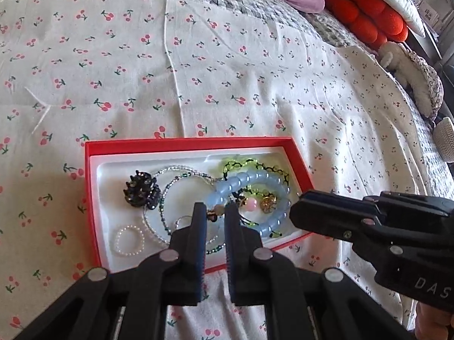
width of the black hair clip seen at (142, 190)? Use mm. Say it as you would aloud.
twenty-four millimetres
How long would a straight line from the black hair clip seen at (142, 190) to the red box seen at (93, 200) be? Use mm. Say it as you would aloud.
thirty-two millimetres
